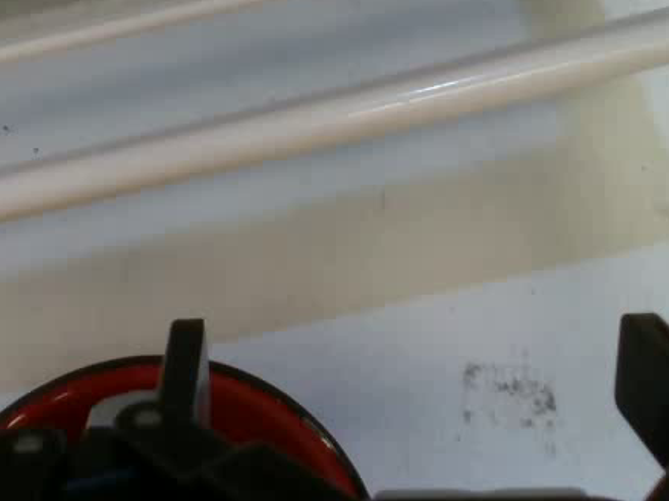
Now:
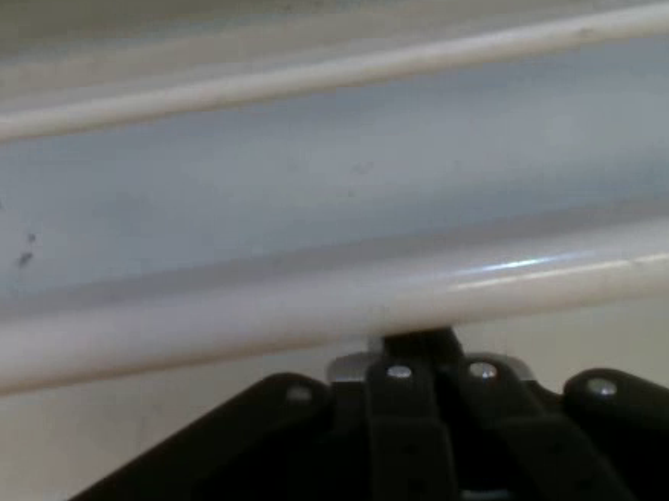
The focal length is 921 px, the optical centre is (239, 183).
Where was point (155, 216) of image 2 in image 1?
[127, 130]
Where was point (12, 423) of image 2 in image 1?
[33, 276]
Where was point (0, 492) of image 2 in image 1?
[28, 320]
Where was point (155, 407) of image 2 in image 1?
[135, 256]
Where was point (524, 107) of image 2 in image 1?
[398, 33]
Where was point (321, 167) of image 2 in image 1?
[250, 87]
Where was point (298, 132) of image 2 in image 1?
[232, 64]
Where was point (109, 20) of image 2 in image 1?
out of view
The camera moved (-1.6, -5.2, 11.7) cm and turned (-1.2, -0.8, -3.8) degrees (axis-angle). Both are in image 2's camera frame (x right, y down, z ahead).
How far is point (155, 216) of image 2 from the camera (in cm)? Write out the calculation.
In image 1: (127, 130)
Lens distortion: small
Corrected for the turn = (127, 130) rotated by (1.2, 0.8, 3.8) degrees = (144, 104)
Parallax in y = 104 − 216 = -112 px
Pixels from centre = 104 − 183 = -79 px
Depth = (focal length × move down − pixels from centre × move ahead) / parallax = (921 × (-5.2) − (-79) × 11.7) / (-112) = (-4789.2 − (-924.3)) / (-112) = -3864.9 / (-112) = 34.5 cm
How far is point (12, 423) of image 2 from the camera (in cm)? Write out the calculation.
In image 1: (33, 276)
Lens distortion: small
Corrected for the turn = (33, 276) rotated by (1.2, 0.8, 3.8) degrees = (42, 243)
Parallax in y = 243 − 423 = -180 px
Pixels from centre = 243 − 183 = 60 px
Depth = (focal length × move down − pixels from centre × move ahead) / parallax = (921 × (-5.2) − 60 × 11.7) / (-180) = (-4789.2 − 702) / (-180) = -5491.2 / (-180) = 30.5 cm
